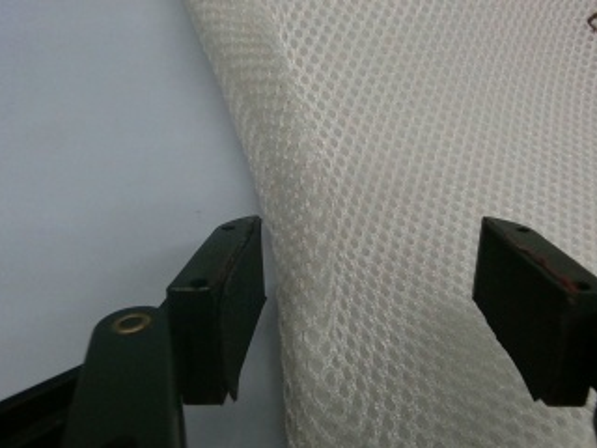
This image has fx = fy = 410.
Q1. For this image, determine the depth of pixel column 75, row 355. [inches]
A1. ~4.3 in

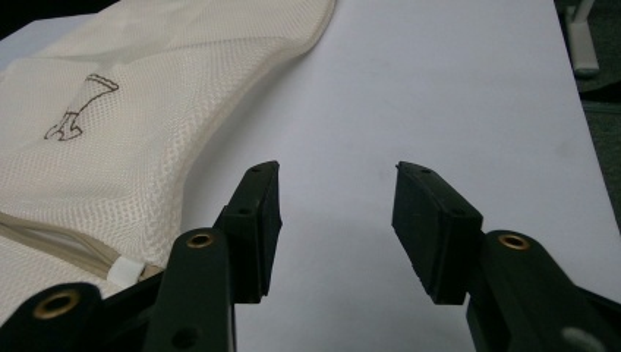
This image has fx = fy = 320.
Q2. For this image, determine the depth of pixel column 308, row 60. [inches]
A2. ~10.8 in

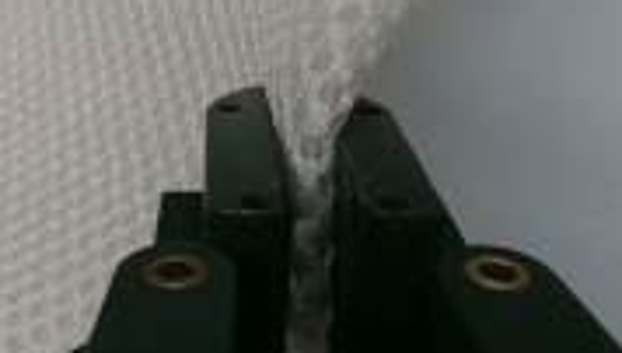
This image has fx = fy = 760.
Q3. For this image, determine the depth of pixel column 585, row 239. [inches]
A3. ~5.3 in

